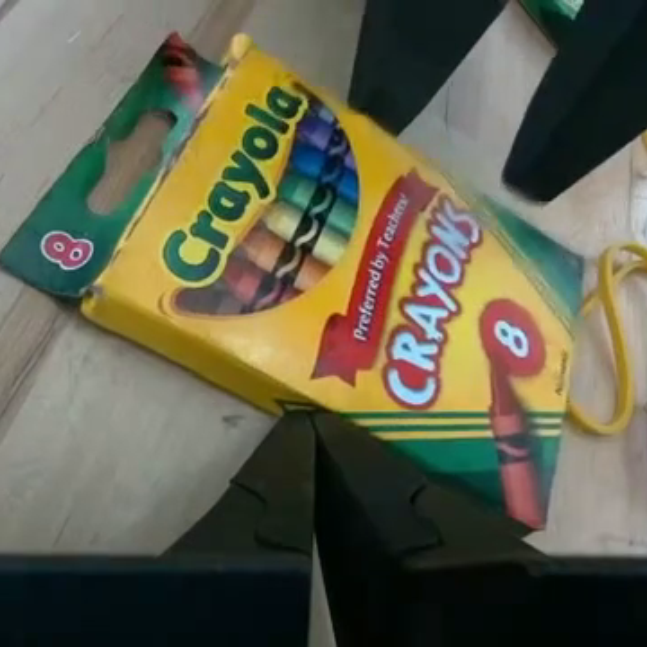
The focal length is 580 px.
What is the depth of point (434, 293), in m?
0.11
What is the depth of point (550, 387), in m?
0.12
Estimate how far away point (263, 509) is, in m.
0.07
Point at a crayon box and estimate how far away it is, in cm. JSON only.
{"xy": [286, 257], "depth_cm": 10.4}
